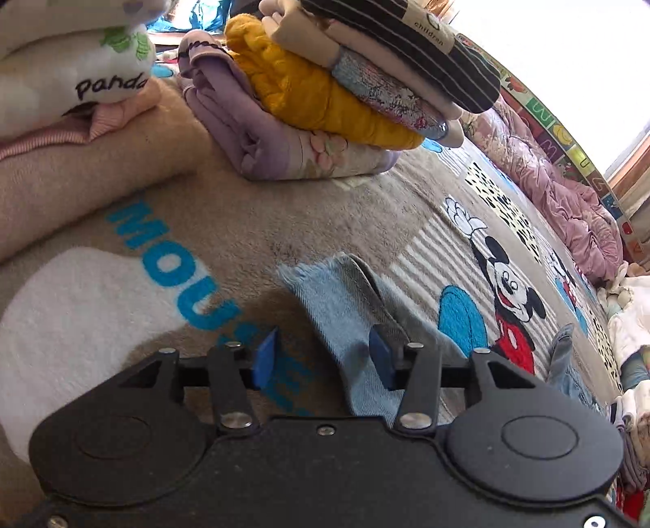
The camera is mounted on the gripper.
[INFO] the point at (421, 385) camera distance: 73 mm
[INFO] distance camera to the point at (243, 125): 210 mm
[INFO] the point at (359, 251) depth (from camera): 241 mm
